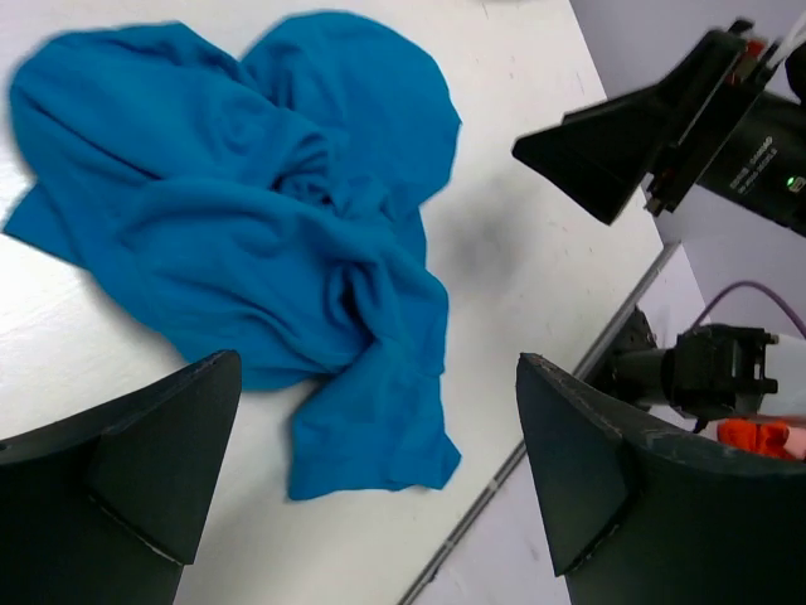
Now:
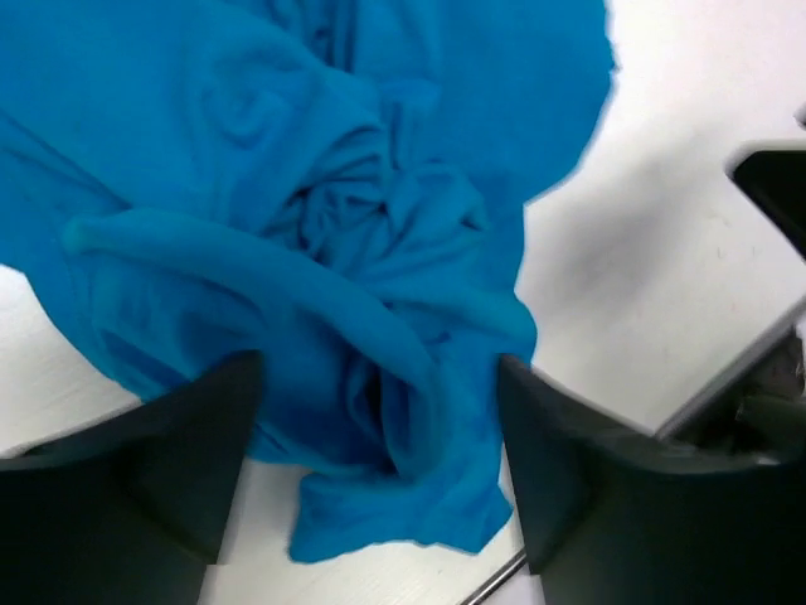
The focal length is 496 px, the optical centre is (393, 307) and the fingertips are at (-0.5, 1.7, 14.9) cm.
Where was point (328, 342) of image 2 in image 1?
[313, 260]
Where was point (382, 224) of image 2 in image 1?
[329, 208]
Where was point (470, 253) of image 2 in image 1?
[389, 227]
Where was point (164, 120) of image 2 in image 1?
[189, 135]
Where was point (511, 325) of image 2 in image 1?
[431, 286]
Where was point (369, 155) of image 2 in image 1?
[321, 151]
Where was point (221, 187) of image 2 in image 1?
[229, 172]
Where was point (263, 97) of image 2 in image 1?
[248, 126]
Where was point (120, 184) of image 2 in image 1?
[163, 166]
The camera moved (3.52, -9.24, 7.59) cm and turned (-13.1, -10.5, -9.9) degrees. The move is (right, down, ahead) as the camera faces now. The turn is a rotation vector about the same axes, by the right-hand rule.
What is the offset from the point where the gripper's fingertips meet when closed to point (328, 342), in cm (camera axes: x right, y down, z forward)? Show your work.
Same point in image 1: (313, 260)
Lens distortion: small
With the camera's turn undone = (313, 260) rotated by (13.1, 10.5, 9.9) degrees = (423, 137)
Disparity in y = 137 - 342 = -205 px
Pixels from centre = 137 - 307 = -170 px
Depth = (focal length · move down - pixels from centre · move ahead) / disparity = (496 · (-9.24) - (-170) · 7.59) / (-205) = (-4583.04 - (-1290.3)) / (-205) = -3292.74 / (-205) = 16.1 cm
Right of the camera = (x - centre x) · depth / focal length = (328 - 393) · 16.1 / 496 = -2.1 cm
Down from the camera = (y - centre y) · depth / focal length = (342 - 307) · 16.1 / 496 = 1.1 cm
Offset = (right, down, depth) - fingertips = (-2.1, 1.1, 16.1) - (-0.5, 1.7, 14.9) = (-1.6, -0.6, 1.2) cm
Between the fingers? maybe
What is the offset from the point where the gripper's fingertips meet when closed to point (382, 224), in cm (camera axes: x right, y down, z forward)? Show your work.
Same point in image 1: (329, 208)
Lens distortion: small
With the camera's turn undone = (329, 208) rotated by (13.1, 10.5, 9.9) degrees = (448, 81)
Disparity in y = 81 - 224 = -143 px
Pixels from centre = 81 - 307 = -226 px
Depth = (focal length · move down - pixels from centre · move ahead) / disparity = (496 · (-9.24) - (-226) · 7.59) / (-143) = (-4583.04 - (-1715.34)) / (-143) = -2867.7 / (-143) = 20.1 cm
Right of the camera = (x - centre x) · depth / focal length = (382 - 393) · 20.1 / 496 = -0.4 cm
Down from the camera = (y - centre y) · depth / focal length = (224 - 307) · 20.1 / 496 = -3.4 cm
Offset = (right, down, depth) - fingertips = (-0.4, -3.4, 20.1) - (-0.5, 1.7, 14.9) = (0.1, -5.1, 5.2) cm
Between the fingers? no
